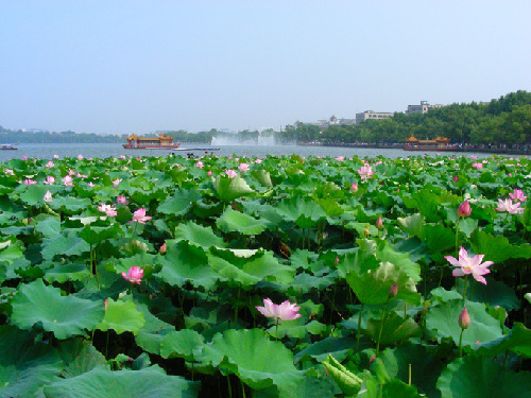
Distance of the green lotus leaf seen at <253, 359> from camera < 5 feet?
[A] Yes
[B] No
[B] No
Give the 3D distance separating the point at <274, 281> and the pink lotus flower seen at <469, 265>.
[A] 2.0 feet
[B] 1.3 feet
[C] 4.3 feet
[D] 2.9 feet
[D] 2.9 feet
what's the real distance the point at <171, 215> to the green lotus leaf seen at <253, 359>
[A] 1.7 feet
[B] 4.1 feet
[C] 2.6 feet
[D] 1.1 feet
[C] 2.6 feet
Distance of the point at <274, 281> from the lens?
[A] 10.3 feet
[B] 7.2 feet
[A] 10.3 feet
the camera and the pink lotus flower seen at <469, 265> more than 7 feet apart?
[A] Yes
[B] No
[A] Yes
